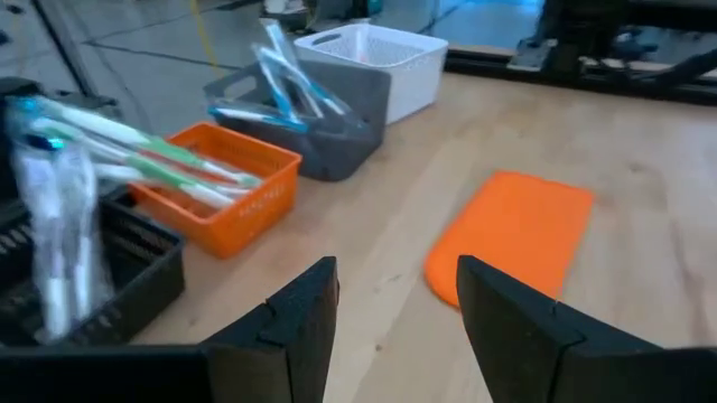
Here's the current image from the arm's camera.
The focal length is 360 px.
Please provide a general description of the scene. The photograph shows a pale wooden tabletop with a row of open containers along its left side, some of which hold long, slender items in clear wrapping. A flat piece with rounded corners at its near end lies on the table to the right. Dark equipment is visible along the far edge of the table.
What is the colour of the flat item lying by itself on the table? The flat item is orange.
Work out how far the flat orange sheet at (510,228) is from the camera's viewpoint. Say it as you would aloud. thirteen inches
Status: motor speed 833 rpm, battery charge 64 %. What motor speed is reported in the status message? The reported motor speed is 833 rpm.
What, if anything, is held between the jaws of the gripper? Nothing is held.
